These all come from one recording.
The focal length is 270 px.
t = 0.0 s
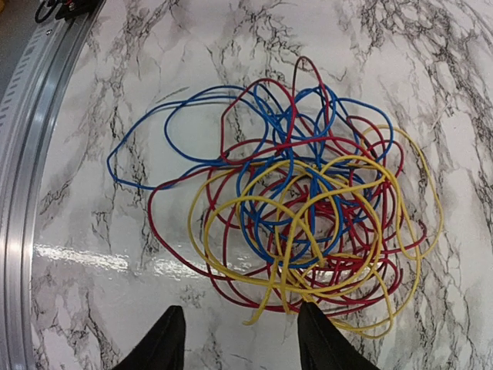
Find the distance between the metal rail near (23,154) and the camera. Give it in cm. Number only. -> 20.2
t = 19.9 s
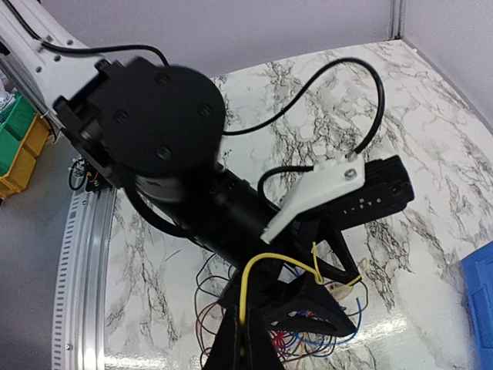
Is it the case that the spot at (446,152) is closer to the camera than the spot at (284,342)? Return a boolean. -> False
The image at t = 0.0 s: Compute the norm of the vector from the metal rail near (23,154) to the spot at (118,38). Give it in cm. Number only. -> 15.3
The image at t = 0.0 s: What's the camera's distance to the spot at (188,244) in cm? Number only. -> 16.6
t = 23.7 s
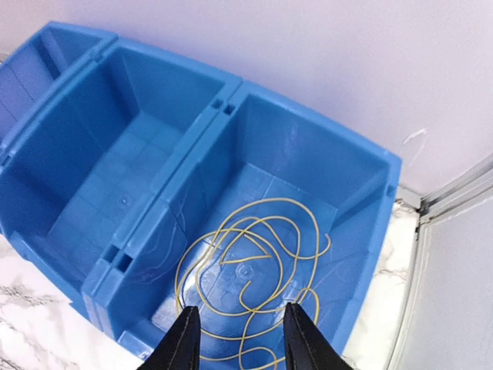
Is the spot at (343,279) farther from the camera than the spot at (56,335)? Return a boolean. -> False
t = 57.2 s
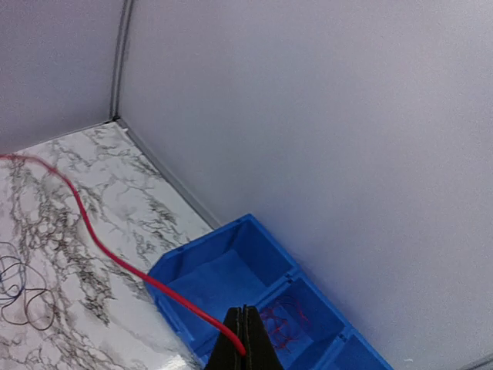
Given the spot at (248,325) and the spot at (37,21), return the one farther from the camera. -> spot at (37,21)
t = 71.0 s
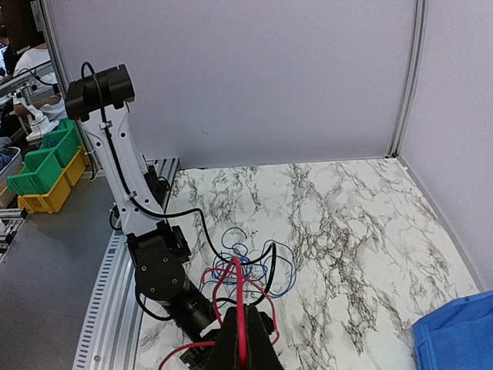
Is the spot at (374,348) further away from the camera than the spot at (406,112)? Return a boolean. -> False
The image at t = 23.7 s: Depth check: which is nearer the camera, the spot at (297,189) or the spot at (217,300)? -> spot at (217,300)
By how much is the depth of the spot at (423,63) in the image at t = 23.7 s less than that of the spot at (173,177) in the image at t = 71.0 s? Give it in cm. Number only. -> 59.1
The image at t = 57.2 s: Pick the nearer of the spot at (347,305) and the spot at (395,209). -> spot at (395,209)
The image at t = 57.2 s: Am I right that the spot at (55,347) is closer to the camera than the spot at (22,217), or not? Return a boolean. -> True
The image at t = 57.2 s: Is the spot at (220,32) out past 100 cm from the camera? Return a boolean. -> False
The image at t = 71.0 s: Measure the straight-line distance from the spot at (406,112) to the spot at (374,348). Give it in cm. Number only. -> 68.6
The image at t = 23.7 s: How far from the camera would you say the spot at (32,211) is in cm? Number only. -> 21.7
